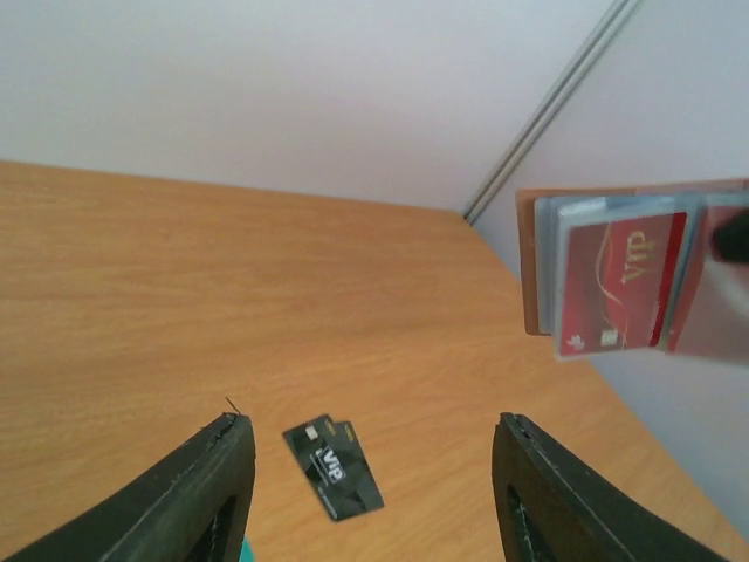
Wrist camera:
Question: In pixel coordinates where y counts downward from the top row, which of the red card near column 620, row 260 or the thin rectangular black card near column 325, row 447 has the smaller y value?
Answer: the red card

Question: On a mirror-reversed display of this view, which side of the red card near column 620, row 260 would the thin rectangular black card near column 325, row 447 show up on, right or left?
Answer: right

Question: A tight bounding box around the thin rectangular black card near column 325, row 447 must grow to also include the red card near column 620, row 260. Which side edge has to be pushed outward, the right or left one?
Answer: right

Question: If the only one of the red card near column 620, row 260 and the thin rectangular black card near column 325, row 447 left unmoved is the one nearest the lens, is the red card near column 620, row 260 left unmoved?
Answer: yes

